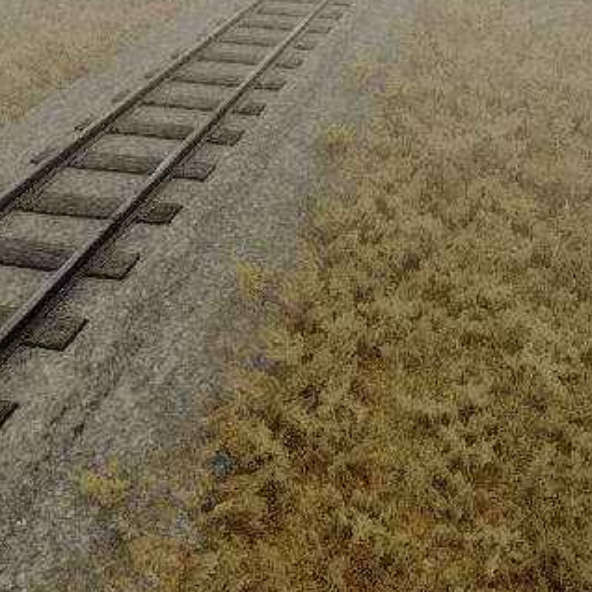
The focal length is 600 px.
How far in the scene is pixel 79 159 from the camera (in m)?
9.10

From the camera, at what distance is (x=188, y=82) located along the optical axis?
11257mm

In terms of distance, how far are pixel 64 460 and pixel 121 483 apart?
2.81ft

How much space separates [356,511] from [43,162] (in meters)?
6.37

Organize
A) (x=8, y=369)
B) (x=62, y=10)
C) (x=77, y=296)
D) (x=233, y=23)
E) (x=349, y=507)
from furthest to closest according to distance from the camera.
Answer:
(x=62, y=10)
(x=233, y=23)
(x=77, y=296)
(x=8, y=369)
(x=349, y=507)

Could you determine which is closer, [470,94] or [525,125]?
[525,125]

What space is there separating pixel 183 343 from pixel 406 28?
10.5 m

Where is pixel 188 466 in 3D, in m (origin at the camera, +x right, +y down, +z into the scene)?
(-0.85, 1.44, 5.30)

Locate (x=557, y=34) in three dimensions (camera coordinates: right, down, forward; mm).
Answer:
(5990, -6004, 12767)

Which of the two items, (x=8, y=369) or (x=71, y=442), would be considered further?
(x=8, y=369)

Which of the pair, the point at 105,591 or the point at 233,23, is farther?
the point at 233,23

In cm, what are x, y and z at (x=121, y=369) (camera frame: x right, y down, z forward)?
(-158, 70, 612)

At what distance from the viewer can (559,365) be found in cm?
544

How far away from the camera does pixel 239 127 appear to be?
9.74 meters

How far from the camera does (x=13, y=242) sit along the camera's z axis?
24.9ft

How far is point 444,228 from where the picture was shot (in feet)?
25.8

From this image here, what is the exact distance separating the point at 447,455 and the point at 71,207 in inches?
221

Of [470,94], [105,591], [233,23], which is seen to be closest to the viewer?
[105,591]

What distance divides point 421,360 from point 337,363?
2.96 feet

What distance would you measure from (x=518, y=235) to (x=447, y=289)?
4.22 feet

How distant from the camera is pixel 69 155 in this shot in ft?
30.0

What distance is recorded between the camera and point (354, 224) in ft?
26.0

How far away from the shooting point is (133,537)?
4.82 metres
